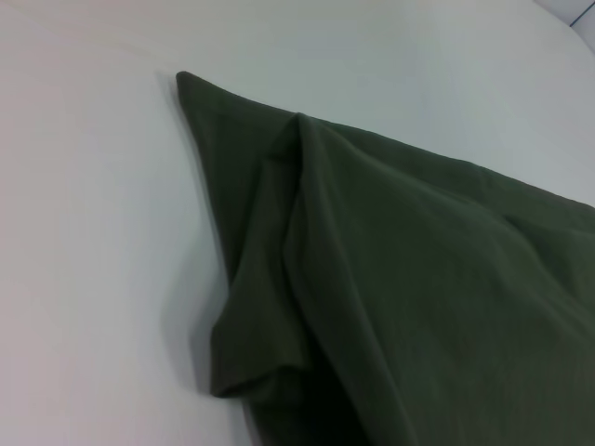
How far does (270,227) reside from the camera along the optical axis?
0.26 metres

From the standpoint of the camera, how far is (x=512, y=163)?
0.49 m

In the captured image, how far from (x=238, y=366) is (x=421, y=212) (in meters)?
0.17

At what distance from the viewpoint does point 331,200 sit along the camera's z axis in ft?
0.96

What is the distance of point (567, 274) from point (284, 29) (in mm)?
264

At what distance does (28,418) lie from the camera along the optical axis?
0.17 m

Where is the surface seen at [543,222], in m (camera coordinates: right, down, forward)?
(0.194, -0.002, 0.439)

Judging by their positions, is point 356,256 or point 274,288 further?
point 356,256

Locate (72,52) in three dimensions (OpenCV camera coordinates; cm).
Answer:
(-10.3, -8.2, 27.0)

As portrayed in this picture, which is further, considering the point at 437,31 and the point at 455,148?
the point at 437,31

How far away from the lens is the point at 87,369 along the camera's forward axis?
0.602 feet

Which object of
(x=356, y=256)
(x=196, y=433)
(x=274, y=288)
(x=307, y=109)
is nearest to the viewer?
(x=196, y=433)

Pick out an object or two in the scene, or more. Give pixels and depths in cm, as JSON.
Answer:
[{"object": "tucked sleeve", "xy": [265, 306], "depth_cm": 22.9}]

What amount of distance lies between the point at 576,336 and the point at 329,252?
0.624ft

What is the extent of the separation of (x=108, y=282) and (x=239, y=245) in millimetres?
63

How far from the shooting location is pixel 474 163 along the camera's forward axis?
0.44 m

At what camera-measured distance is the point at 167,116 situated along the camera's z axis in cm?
28.0

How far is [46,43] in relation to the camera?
0.26m
